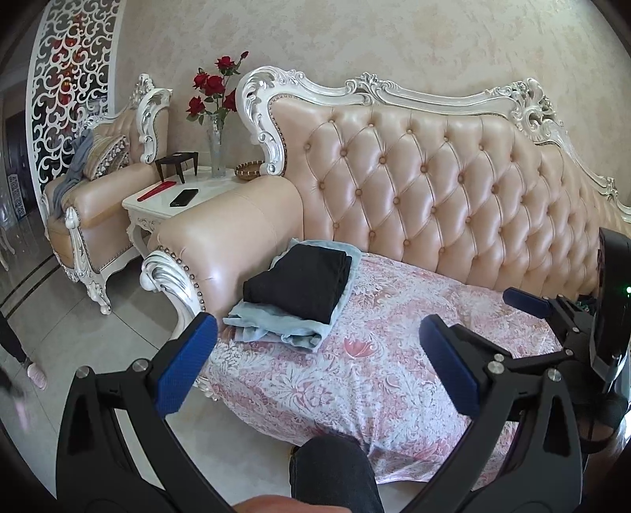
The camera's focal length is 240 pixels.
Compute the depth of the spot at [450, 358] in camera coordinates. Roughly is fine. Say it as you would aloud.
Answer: eight centimetres
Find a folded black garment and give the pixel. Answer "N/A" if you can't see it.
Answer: [299, 281]
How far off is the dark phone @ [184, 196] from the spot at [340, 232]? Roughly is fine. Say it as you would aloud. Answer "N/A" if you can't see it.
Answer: seventy-one centimetres
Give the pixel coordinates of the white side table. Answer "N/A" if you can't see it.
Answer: [158, 203]
